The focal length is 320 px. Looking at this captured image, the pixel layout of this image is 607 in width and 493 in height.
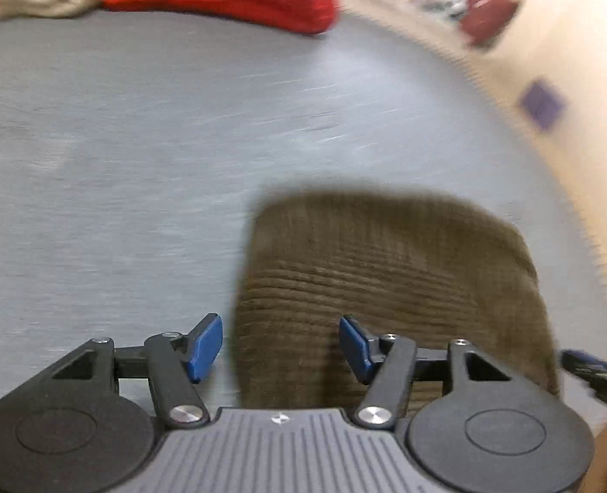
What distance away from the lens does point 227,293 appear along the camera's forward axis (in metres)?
0.257

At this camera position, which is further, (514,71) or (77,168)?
(514,71)

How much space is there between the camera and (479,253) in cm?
26.4

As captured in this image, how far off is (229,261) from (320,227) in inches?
3.40

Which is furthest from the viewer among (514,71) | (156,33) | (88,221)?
(514,71)

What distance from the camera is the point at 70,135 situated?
28.8 cm

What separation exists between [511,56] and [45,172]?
1854 mm

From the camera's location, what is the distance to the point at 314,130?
43.2 centimetres

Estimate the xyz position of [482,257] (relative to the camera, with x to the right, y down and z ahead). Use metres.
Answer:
(0.166, 0.010, 0.263)

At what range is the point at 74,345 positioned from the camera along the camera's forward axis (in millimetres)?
185

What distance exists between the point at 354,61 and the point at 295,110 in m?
0.341

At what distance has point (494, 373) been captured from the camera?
78 millimetres

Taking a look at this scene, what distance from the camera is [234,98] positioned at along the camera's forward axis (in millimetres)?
419

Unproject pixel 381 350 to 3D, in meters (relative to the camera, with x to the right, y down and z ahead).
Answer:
(0.027, 0.036, 0.105)

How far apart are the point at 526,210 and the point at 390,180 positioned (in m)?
0.379

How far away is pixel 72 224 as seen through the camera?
0.237 meters

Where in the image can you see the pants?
(390, 287)
